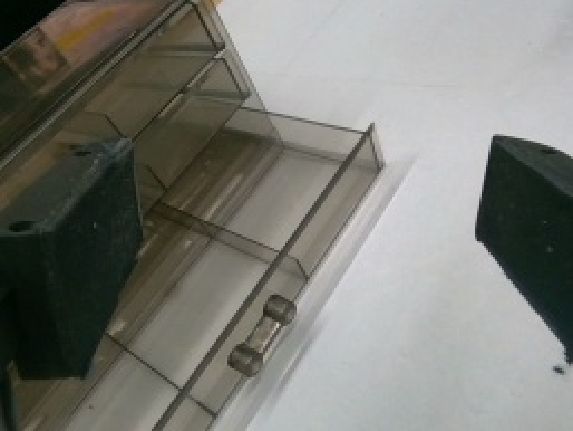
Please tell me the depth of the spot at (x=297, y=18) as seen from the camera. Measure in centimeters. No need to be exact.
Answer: The range from the camera to the spot at (x=297, y=18) is 41 centimeters.
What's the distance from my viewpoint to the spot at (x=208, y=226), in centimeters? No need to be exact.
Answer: The camera depth at the spot at (x=208, y=226) is 26 centimeters.
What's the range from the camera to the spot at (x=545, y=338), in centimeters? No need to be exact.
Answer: The camera sees the spot at (x=545, y=338) at a depth of 18 centimeters.
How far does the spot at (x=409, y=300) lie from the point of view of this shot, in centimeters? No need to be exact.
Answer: The camera is separated from the spot at (x=409, y=300) by 21 centimeters.
